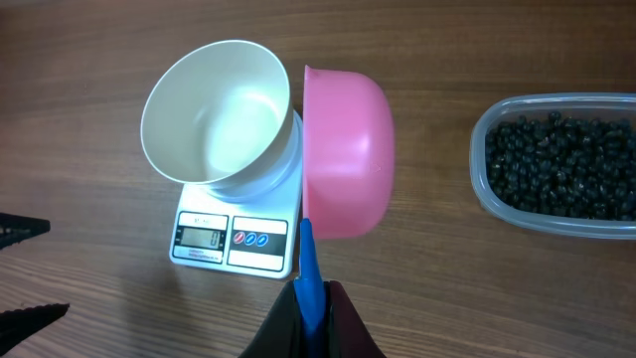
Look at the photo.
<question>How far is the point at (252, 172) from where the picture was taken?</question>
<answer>314 millimeters</answer>
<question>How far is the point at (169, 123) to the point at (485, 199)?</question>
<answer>336 millimeters</answer>
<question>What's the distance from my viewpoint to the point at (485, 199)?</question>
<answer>265 millimeters</answer>
